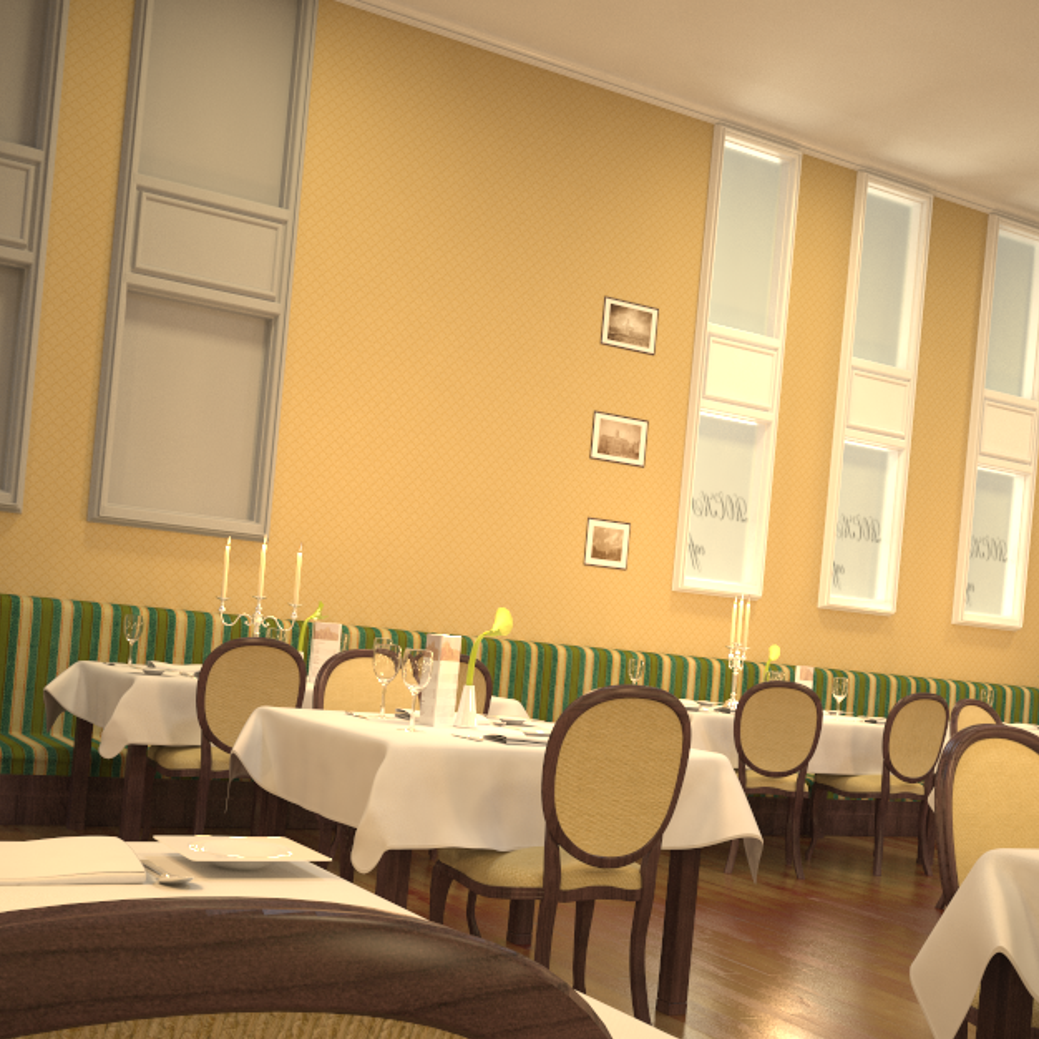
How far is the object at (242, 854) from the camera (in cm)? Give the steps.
Opposite edges: (161, 851), (322, 853)
Actual size ~ 18.3 cm
Size in the image = sqrt((322 - 161)**2 + (853 - 851)**2) = 161 px
Focal length ~ 1470 px
Distance = focal length * actual size / size in the image = 1470 * 18.3 / 161 = 167.1 cm
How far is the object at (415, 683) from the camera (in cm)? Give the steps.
Opposite edges: (428, 650), (410, 727)
Actual size ~ 22.0 cm
Size in the image = sqrt((428 - 410)**2 + (727 - 650)**2) = 79 px
Distance = focal length * actual size / size in the image = 1470 * 22.0 / 79 = 409.4 cm
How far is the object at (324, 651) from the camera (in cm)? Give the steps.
Opposite edges: (319, 621), (312, 685)
Actual size ~ 29.1 cm
Size in the image = sqrt((319 - 312)**2 + (685 - 621)**2) = 64 px
Distance = focal length * actual size / size in the image = 1470 * 29.1 / 64 = 668.4 cm
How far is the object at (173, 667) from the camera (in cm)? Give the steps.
Opposite edges: (145, 667), (198, 670)
Actual size ~ 24.1 cm
Size in the image = sqrt((198 - 145)**2 + (670 - 667)**2) = 53 px
Distance = focal length * actual size / size in the image = 1470 * 24.1 / 53 = 668.4 cm
